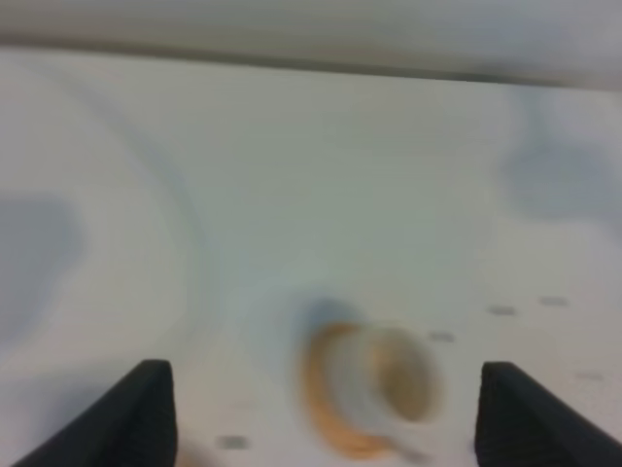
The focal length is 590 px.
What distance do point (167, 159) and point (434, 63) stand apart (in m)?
0.33

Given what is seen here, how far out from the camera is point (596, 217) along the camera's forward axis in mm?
585

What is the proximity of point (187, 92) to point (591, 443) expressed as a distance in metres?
0.32

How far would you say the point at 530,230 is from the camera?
508 millimetres

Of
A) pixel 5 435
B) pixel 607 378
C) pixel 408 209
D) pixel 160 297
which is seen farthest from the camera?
pixel 607 378

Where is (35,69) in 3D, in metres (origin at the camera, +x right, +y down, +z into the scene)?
(-0.145, -0.086, 0.307)

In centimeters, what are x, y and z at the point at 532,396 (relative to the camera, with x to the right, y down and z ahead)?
(3.7, 2.7, 10.2)

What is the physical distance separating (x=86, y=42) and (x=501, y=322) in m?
0.35

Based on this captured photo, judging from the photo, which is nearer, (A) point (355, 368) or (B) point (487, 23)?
(A) point (355, 368)

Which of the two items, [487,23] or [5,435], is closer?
[5,435]

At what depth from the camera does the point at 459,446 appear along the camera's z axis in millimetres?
364

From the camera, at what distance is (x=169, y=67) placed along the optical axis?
0.36 metres

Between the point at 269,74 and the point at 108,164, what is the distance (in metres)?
0.15

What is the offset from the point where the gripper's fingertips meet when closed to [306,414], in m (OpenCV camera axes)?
(-0.008, 0.063, 0.188)

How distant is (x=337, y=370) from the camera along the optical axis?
32.6 centimetres

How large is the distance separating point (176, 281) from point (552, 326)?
314 millimetres

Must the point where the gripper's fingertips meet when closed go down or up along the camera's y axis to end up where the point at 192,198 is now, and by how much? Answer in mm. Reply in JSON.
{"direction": "up", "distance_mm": 51}

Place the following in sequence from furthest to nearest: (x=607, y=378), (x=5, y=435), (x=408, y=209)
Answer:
(x=607, y=378) → (x=408, y=209) → (x=5, y=435)

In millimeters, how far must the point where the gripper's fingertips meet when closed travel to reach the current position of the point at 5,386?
172

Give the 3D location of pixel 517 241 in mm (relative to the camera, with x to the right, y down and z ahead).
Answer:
(167, 4, 490)

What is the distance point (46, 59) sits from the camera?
0.34 metres

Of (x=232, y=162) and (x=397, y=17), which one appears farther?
(x=397, y=17)

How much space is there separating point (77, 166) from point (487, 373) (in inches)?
9.48

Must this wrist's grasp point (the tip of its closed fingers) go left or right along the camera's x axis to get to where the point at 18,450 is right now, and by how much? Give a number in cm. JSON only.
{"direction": "left", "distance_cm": 11.9}

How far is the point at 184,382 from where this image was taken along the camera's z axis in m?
0.28

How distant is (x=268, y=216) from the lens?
35.1 cm

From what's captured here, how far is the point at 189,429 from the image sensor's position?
27.4 cm
